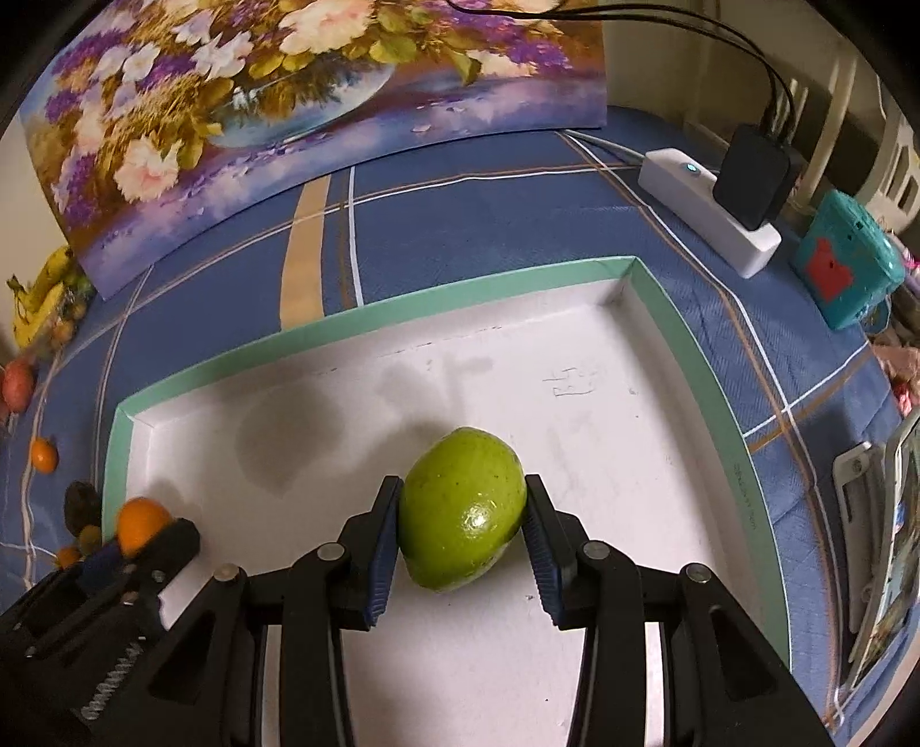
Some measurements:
> Would the white power strip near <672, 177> need a longer hook than the green fruit near <464, 493> to pull it in to the camera?
yes
> If the white power strip were pushed directly toward the centre of the photo, which way would it move in the image, right or left?
left
> Which direction, left or right, must x grow across the image so that the green fruit near <464, 493> gets a smaller x than the white power strip?
right
> Suppose one were moved onto the camera's line of sight to the other, both keeping their distances. Which of the green fruit near <464, 493> or the white power strip would do the blocking?
the green fruit
> With the gripper at the image centre, which of its sides is less likely to bump the tray near <276, 439>, left or right?
right
> Treated as a south-up map, would the green fruit near <464, 493> lie to the north of the white power strip?
yes
